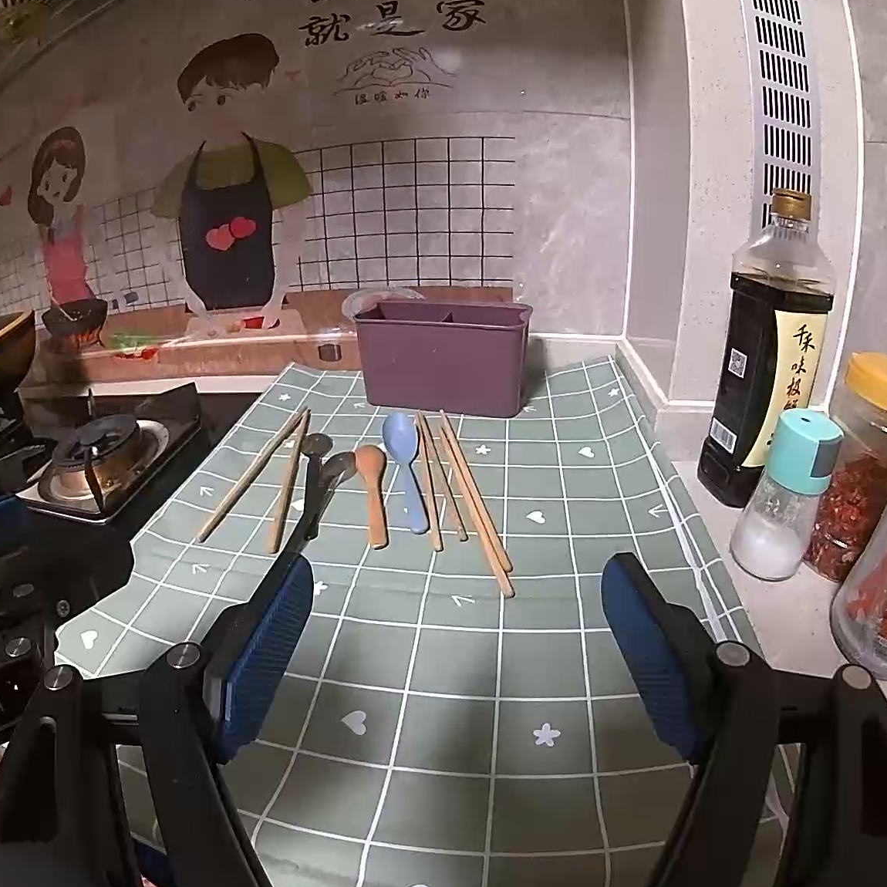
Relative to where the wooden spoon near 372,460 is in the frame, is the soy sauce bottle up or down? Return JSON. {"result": "up"}
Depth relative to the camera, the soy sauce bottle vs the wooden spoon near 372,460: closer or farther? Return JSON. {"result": "closer"}
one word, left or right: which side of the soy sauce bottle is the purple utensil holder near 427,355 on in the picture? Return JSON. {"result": "left"}
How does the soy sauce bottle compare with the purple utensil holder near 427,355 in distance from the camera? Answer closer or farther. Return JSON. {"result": "closer"}
